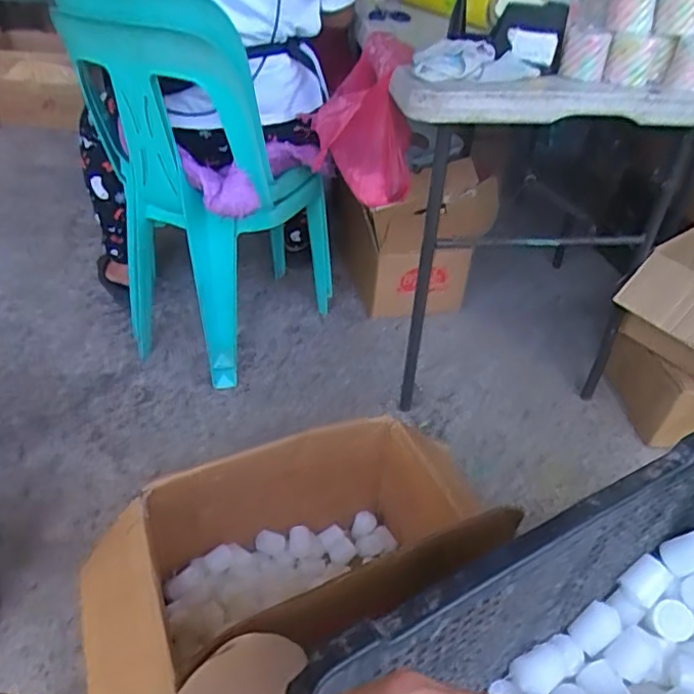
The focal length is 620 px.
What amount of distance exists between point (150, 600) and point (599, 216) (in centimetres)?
156.8

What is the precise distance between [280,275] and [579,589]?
139.9 centimetres

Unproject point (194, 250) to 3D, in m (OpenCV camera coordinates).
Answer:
(-0.317, -0.202, 1.301)

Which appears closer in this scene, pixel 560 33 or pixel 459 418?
pixel 560 33

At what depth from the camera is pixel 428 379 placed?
1.555 meters

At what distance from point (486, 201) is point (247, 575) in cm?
100.8

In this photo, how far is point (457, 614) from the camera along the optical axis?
1.479 feet

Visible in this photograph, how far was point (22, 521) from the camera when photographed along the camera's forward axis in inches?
48.82

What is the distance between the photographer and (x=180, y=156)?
1.263 m

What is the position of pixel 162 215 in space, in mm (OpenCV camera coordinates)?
(-394, -280, 1328)

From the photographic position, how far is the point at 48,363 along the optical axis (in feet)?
5.305

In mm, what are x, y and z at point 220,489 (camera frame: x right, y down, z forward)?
(-193, 218, 951)

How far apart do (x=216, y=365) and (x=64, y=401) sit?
1.250 ft

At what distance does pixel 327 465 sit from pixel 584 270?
124.7 centimetres

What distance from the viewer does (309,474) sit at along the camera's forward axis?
1.028 meters

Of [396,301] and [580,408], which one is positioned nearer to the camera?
[580,408]

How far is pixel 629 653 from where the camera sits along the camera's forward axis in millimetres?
619

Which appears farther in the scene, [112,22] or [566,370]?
[566,370]

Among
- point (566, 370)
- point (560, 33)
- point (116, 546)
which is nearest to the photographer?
point (116, 546)

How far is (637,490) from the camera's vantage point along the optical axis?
1.757 feet

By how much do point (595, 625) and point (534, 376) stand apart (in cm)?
98.2

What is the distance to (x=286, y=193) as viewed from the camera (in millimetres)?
1315

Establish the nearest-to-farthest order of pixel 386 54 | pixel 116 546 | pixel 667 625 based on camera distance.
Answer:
pixel 667 625 < pixel 116 546 < pixel 386 54
